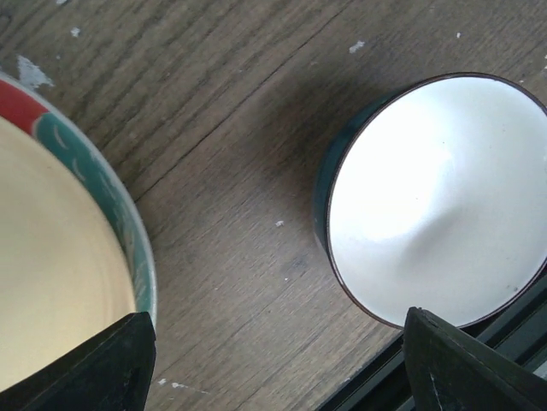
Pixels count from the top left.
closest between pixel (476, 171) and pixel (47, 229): pixel (47, 229)
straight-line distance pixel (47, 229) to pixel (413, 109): 7.2 inches
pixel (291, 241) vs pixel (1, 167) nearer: pixel (1, 167)
